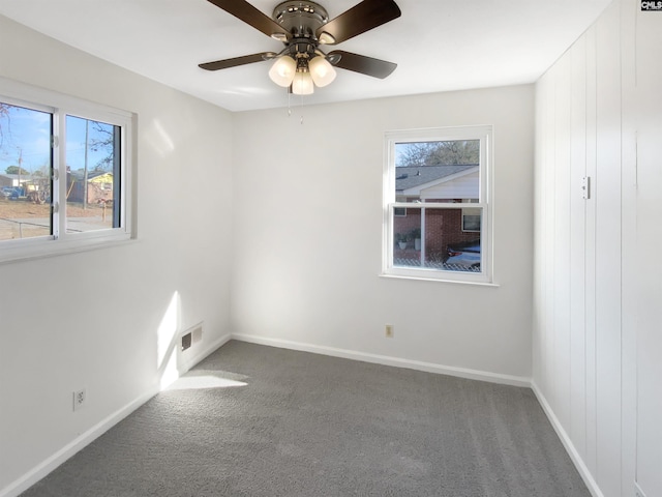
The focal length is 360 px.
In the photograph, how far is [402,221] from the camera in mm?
3393

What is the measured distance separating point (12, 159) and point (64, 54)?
0.70 m

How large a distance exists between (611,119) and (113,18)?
99.3 inches

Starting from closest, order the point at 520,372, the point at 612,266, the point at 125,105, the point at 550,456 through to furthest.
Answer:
1. the point at 612,266
2. the point at 550,456
3. the point at 125,105
4. the point at 520,372

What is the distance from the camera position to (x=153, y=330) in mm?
2893

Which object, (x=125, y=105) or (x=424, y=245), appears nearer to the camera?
(x=125, y=105)

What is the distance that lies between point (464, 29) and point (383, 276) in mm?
2044

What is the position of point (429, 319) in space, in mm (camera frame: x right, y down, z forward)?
(889, 638, 3273)

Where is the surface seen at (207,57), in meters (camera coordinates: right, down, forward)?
(-0.81, -1.25, 2.38)

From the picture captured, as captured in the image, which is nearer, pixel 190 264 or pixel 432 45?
pixel 432 45

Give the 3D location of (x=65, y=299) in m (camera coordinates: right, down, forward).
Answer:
(-1.59, 0.31, 2.18)

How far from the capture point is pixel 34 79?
199cm

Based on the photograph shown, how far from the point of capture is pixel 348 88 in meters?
2.99

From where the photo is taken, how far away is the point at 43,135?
2127 mm

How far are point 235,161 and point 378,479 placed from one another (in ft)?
10.3

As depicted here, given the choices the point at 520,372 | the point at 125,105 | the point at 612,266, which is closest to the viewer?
the point at 612,266

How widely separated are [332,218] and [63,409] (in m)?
2.45

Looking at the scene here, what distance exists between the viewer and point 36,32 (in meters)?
1.99

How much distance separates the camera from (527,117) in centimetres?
291

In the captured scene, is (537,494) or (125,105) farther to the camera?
(125,105)

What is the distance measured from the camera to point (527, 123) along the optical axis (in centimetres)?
291

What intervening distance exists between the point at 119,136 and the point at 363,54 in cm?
181

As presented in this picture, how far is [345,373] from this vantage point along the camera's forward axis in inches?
128
